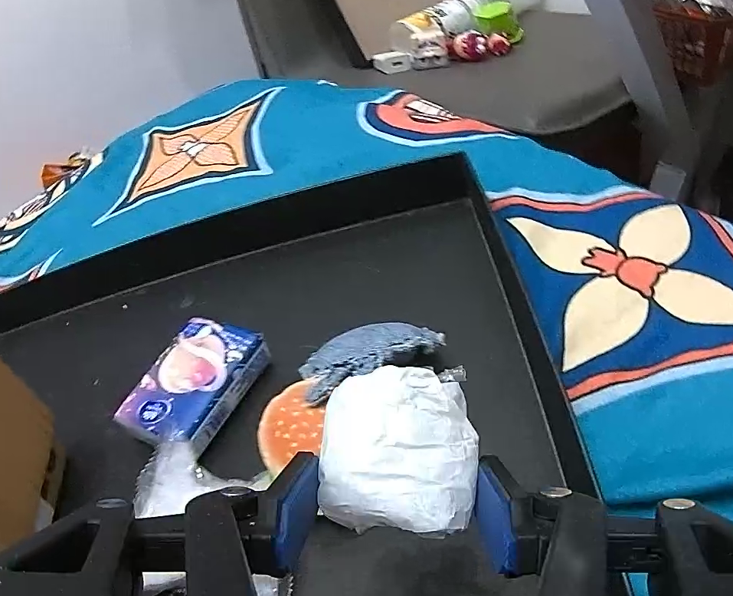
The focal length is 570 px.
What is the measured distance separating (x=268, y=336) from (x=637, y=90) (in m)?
0.427

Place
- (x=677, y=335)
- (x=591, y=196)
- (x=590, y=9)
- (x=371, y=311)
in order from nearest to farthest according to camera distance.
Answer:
(x=677, y=335)
(x=371, y=311)
(x=591, y=196)
(x=590, y=9)

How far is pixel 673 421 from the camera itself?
0.208 m

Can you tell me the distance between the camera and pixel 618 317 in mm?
257

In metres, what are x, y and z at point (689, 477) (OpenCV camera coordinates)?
(0.123, 0.068, 0.185)

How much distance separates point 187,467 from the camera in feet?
0.667

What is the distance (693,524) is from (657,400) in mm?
161

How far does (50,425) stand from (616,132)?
21.18 inches

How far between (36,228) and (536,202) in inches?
18.63

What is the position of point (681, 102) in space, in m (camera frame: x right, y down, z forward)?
(0.321, -0.207, 0.502)

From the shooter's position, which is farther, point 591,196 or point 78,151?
point 78,151

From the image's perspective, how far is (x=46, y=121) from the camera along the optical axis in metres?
1.327

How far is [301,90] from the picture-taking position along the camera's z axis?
578mm

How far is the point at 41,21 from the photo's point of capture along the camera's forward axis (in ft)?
3.940

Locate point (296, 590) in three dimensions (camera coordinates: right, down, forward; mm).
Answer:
(-28, 110, 195)

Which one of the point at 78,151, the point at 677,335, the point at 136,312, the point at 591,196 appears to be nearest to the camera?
the point at 677,335

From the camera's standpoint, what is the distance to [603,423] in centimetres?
21.9

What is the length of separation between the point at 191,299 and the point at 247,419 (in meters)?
0.113

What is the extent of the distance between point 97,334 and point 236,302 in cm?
10.5

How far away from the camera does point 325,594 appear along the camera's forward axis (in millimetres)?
192

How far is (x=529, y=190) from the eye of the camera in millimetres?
338

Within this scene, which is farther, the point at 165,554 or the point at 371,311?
the point at 371,311

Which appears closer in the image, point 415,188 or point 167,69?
point 415,188
